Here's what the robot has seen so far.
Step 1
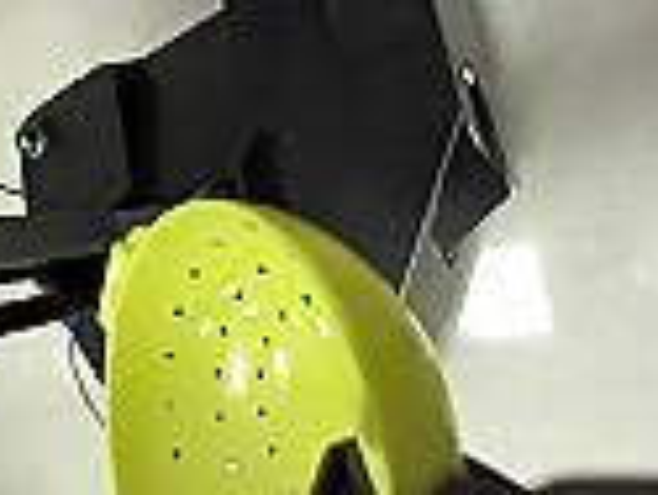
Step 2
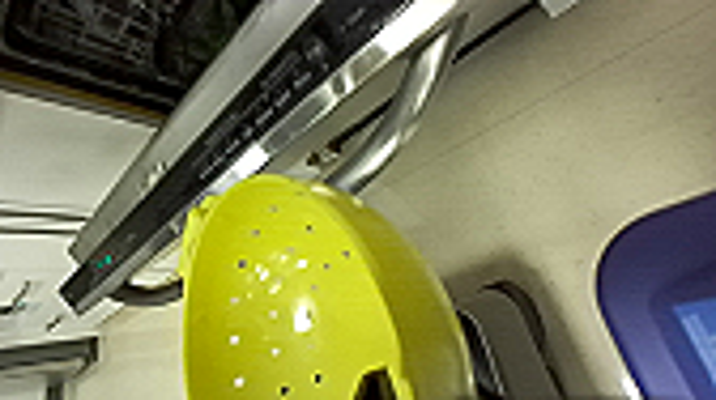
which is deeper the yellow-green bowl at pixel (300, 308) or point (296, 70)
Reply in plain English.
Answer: Point (296, 70).
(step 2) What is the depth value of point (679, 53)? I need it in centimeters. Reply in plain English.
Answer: Estimated at 66.2 centimetres.
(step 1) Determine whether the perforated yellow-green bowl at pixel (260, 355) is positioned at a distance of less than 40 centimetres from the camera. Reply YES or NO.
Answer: YES.
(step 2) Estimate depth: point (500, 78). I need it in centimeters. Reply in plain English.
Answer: It's about 87.0 centimetres away.
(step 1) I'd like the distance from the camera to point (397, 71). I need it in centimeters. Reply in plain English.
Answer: That's 45.3 centimetres.
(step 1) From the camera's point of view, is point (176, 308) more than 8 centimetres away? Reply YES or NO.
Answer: YES.
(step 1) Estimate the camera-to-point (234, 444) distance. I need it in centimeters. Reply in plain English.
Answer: 17.5 centimetres, roughly.
